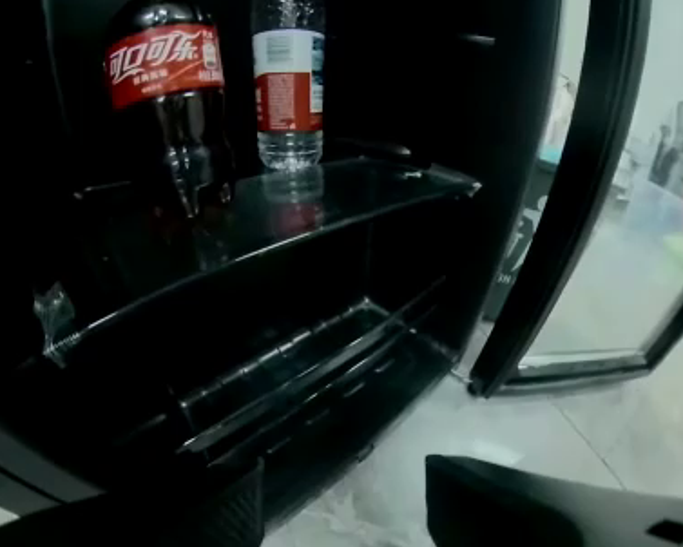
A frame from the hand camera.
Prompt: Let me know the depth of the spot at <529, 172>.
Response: 21.0 centimetres

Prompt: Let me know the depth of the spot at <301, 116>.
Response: 24.3 centimetres

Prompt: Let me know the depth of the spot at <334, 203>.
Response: 17.1 centimetres

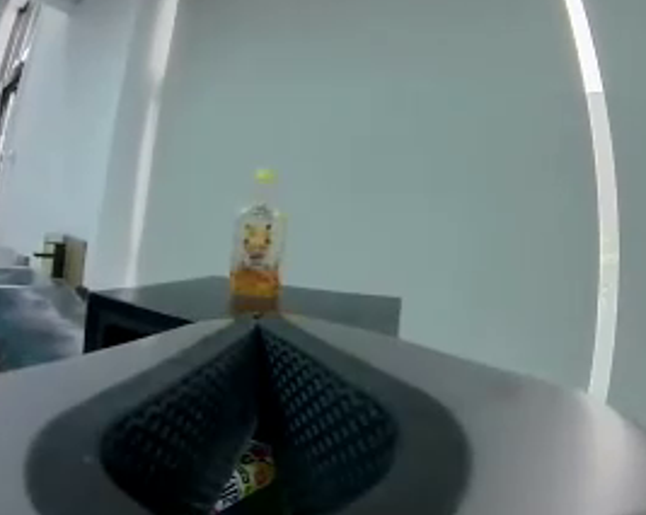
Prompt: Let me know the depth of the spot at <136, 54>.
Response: 158.6 centimetres

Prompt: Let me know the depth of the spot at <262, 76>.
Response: 135.2 centimetres

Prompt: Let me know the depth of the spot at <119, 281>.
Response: 175.4 centimetres

